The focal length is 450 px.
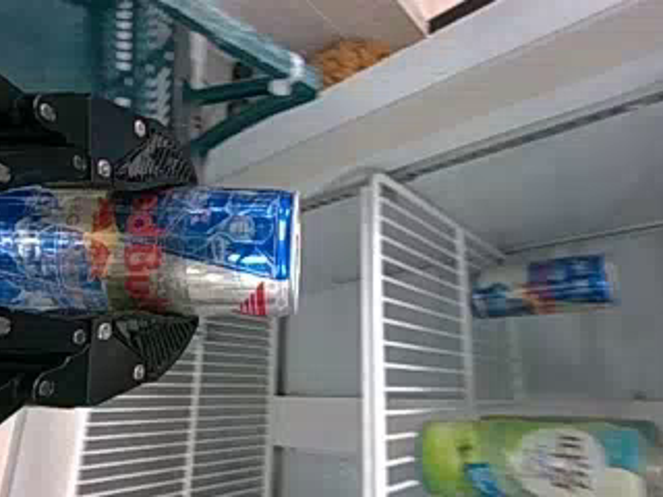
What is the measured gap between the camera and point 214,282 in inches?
6.08

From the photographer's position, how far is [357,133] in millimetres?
333

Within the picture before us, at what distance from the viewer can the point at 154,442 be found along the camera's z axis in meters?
0.650

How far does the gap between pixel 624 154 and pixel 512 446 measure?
0.242 m

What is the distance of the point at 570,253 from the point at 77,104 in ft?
1.914

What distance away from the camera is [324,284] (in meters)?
0.792

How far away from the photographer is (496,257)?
1.935 ft

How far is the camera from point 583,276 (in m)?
0.404

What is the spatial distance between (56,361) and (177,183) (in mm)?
76

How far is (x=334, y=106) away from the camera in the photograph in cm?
33.0

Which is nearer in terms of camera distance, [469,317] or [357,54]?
[469,317]

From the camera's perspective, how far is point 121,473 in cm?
60.3

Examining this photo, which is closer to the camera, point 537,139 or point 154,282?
point 154,282

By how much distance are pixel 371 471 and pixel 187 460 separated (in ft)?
1.582

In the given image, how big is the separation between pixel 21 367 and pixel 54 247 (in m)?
0.051

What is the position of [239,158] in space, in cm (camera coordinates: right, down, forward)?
(-8.0, -7.8, 39.0)

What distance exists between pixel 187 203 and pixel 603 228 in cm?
51.2

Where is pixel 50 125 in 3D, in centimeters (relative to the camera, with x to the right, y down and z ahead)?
(-7.4, -3.2, 11.8)

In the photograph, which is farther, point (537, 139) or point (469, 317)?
point (469, 317)

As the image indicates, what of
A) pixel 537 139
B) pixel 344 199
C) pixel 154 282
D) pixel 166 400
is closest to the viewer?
pixel 154 282

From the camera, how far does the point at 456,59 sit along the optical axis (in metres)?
0.273

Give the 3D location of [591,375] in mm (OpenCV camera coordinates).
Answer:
(312, 153, 533)

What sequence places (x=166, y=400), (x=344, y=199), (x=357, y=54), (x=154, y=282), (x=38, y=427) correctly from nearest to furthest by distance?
(x=154, y=282)
(x=344, y=199)
(x=38, y=427)
(x=166, y=400)
(x=357, y=54)
